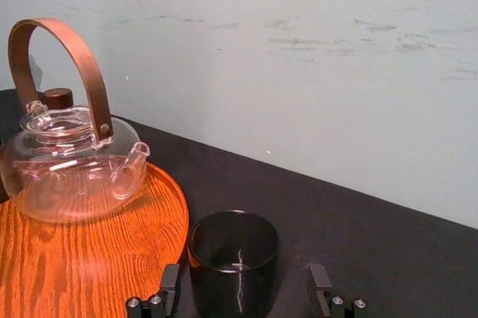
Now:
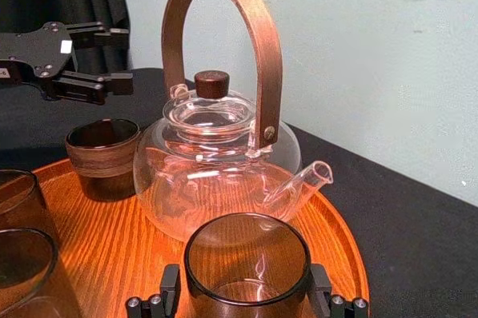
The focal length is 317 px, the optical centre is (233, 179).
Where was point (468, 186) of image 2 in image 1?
[271, 153]
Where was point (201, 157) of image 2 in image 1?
[56, 152]
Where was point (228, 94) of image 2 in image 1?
[74, 105]
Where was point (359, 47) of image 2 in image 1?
[186, 61]
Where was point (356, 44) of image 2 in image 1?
[183, 59]
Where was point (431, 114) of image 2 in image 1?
[240, 106]
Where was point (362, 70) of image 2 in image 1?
[191, 78]
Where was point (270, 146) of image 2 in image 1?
[109, 138]
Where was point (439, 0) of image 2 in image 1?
[226, 28]
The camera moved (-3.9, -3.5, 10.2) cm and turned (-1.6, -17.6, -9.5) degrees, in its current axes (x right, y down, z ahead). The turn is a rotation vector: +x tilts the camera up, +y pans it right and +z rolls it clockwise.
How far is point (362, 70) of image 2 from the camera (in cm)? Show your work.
Match in image 1: (191, 78)
Lens distortion: small
Corrected for the turn = (191, 78) rotated by (1.6, 17.6, 9.5) degrees = (307, 69)
Shift in x = 307 - 362 = -55 px
Pixels from centre = 307 - 233 = 74 px
Depth = (focal length * move right - pixels from centre * move ahead) / shift = (317 * (-3.9) - 74 * 10.2) / (-55) = (-1236.3 - 754.8) / (-55) = -1991.1 / (-55) = 36.2 cm
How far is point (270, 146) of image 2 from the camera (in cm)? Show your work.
Match in image 1: (109, 138)
Lens distortion: small
Corrected for the turn = (109, 138) rotated by (1.6, 17.6, 9.5) degrees = (220, 121)
Shift in x = 220 - 270 = -50 px
Pixels from centre = 220 - 233 = -13 px
Depth = (focal length * move right - pixels from centre * move ahead) / shift = (317 * (-3.9) - (-13) * 10.2) / (-50) = (-1236.3 - (-132.6)) / (-50) = -1103.7 / (-50) = 22.1 cm
